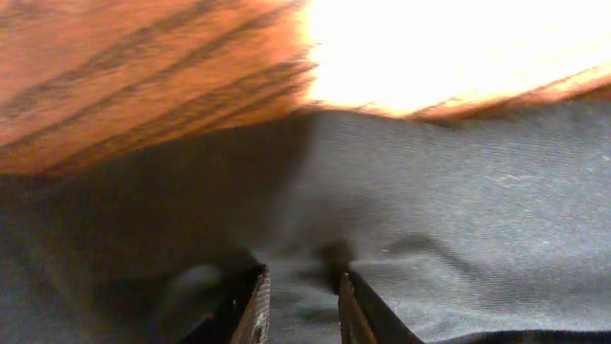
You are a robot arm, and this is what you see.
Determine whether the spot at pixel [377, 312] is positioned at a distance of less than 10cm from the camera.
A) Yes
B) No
A)
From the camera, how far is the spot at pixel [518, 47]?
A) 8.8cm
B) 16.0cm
A)
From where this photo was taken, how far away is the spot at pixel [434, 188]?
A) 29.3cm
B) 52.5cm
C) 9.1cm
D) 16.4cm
C)
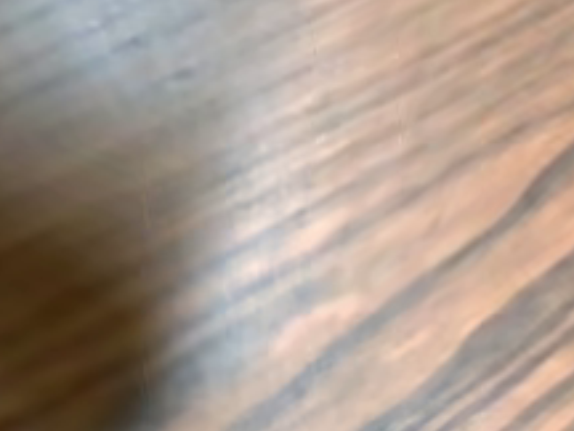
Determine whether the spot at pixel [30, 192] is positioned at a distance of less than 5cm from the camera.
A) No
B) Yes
A)
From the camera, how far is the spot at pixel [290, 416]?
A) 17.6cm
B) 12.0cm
B)
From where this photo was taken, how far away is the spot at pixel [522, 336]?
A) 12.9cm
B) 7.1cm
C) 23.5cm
A)
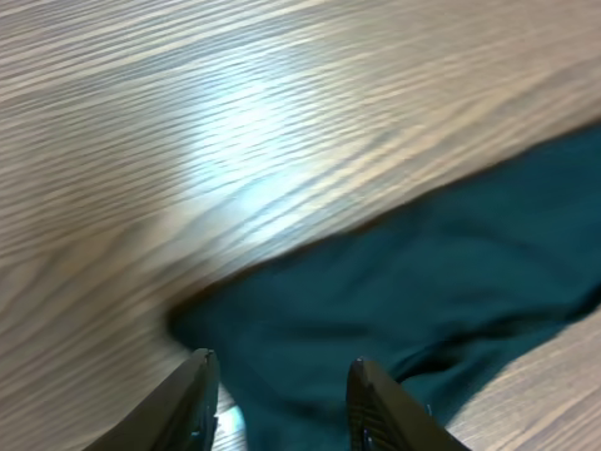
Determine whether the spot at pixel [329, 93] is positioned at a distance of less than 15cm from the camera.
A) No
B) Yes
A)
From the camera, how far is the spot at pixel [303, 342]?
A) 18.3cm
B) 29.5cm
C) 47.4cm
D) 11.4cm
B)
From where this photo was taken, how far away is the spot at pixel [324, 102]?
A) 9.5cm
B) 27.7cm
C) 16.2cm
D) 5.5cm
B)
